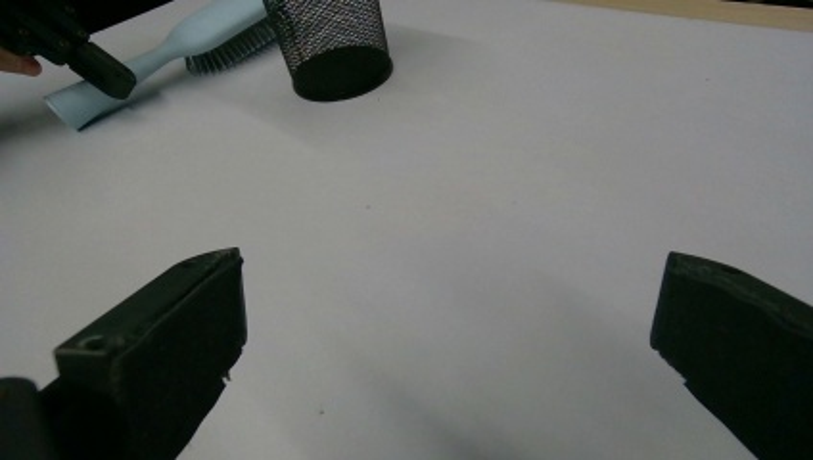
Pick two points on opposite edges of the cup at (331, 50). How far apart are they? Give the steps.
True size ≈ 8.0 cm
Endpoints: (280, 50), (388, 50)
Apparent size = 388 - 280 = 108 px
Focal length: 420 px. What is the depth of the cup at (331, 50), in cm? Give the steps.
Distance = focal length * true size / apparent size = 420 * 8.0 / 108 = 31.1 cm
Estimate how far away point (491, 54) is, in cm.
32.8
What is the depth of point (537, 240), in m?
0.20
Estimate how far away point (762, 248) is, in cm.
17.3
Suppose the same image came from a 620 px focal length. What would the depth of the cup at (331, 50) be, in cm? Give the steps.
Distance = focal length * true size / apparent size = 620 * 8.0 / 108 = 45.9 cm
